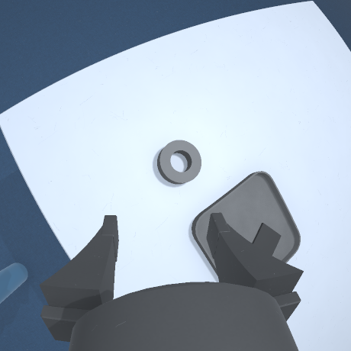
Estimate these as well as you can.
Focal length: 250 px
Taken left-right from the claw, the tray at (250, 214) is located 163 millimetres to the right.
Depth aside, aligning with the tile at (266, 239) needs a move of 194 millimetres to the right and 170 millimetres down.
Looking down the gripper's axis, the fingertips are behind the tray at (250, 214) by 190 millimetres.
Relative to the end effector, the roll of tape at (190, 158) falls on the right.
